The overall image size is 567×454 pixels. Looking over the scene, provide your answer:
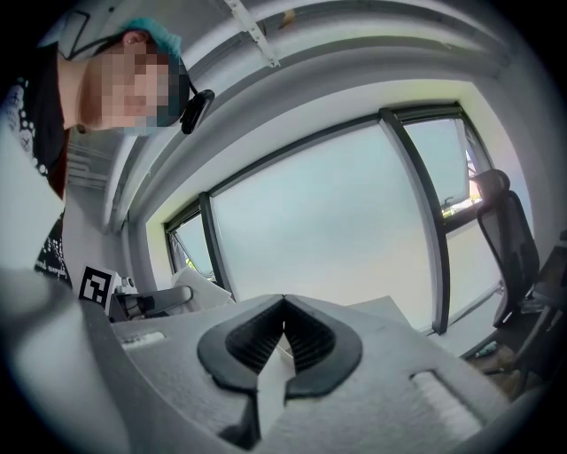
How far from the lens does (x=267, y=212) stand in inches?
40.23

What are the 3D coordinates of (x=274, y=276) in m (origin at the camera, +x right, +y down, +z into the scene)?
(-0.087, 0.381, 1.004)

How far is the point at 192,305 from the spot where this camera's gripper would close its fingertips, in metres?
0.177

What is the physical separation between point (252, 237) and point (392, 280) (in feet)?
3.579

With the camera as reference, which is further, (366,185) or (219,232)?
(219,232)

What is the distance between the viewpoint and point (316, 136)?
0.829 metres

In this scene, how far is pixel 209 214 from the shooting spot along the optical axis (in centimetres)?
114.0

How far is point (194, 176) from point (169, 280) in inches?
53.12

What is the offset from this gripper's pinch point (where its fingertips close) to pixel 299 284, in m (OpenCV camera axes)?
(0.114, 0.366, 0.831)

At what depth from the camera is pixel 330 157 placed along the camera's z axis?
0.867 metres

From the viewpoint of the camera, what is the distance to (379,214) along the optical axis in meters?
0.765

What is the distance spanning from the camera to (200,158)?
804 millimetres

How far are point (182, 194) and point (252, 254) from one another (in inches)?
32.93

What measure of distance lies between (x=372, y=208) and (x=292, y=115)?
75.1cm

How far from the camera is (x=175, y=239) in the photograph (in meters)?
1.472

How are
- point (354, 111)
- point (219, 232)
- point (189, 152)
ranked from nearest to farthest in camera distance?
point (354, 111) → point (189, 152) → point (219, 232)

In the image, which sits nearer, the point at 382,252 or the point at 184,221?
the point at 382,252

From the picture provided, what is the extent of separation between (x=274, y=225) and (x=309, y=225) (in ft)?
0.875

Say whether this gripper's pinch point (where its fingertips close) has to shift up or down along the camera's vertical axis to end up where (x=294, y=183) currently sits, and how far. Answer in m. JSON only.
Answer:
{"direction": "up", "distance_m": 0.371}

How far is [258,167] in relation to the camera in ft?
3.239

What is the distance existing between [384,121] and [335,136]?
38.1 centimetres

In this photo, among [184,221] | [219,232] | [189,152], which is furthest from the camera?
[184,221]

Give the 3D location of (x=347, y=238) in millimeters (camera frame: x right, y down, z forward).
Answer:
(411, 77, 834)

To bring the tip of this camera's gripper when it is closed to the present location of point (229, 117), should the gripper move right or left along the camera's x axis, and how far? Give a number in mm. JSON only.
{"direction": "left", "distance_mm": 375}

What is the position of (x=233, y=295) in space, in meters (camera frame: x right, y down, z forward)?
(-0.473, 0.623, 1.097)

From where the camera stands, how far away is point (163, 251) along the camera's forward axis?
1327mm

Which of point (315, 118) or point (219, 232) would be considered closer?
point (315, 118)
